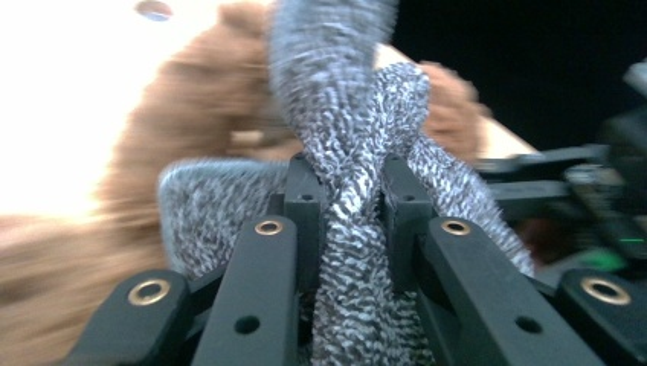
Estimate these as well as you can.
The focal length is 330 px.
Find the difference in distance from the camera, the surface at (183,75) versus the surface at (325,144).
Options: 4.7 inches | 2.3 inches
2.3 inches
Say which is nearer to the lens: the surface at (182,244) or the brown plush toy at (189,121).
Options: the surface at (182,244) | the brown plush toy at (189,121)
the surface at (182,244)
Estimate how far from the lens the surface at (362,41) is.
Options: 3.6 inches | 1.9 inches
3.6 inches
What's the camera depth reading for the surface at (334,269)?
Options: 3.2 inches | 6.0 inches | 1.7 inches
3.2 inches
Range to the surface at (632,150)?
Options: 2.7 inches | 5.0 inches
5.0 inches
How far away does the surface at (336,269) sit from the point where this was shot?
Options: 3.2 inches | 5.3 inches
3.2 inches
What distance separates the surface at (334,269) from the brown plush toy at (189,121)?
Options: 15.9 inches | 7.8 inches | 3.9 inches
3.9 inches
